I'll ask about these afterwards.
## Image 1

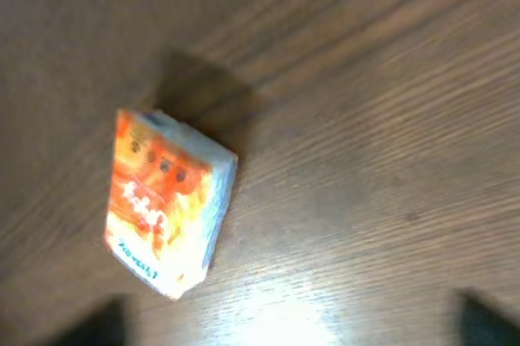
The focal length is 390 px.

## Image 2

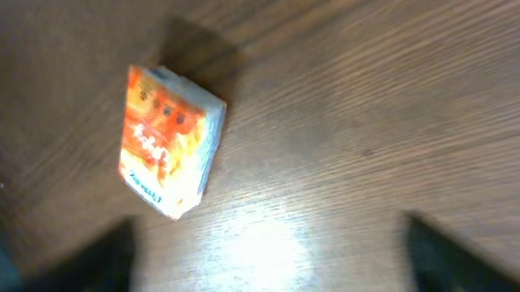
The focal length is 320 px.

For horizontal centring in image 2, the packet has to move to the right.
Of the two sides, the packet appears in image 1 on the left.
